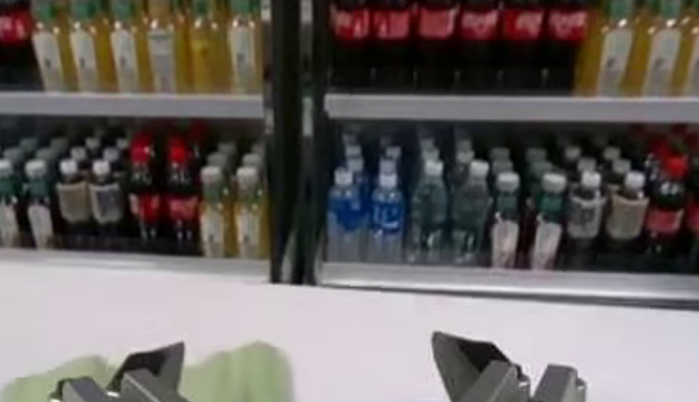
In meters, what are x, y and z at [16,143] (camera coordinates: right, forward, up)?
(-0.738, 1.312, 0.128)

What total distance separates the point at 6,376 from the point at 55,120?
1202 mm

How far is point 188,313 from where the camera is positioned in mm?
399

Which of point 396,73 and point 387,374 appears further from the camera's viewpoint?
point 396,73

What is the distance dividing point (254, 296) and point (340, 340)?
7.3 cm

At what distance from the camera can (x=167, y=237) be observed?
4.114 feet

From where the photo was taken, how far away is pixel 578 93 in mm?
1118

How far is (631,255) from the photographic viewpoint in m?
1.22

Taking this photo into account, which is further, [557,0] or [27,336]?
[557,0]

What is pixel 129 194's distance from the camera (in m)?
1.21

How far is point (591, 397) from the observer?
13.56 inches

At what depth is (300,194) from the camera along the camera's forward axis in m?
1.14

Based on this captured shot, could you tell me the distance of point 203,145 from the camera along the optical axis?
1272 mm

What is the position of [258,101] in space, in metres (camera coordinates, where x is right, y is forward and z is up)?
(-0.166, 1.114, 0.179)

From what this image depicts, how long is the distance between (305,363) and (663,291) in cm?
101.9

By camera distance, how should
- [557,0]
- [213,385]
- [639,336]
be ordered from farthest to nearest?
[557,0]
[639,336]
[213,385]

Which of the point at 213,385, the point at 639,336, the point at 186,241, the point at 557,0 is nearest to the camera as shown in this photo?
the point at 213,385

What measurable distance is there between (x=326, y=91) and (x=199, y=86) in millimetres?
243

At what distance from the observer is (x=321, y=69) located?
1.08 metres

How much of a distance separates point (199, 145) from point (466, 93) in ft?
1.76

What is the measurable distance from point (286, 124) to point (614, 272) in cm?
68.4

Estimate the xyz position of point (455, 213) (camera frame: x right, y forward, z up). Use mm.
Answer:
(198, 1198, -24)
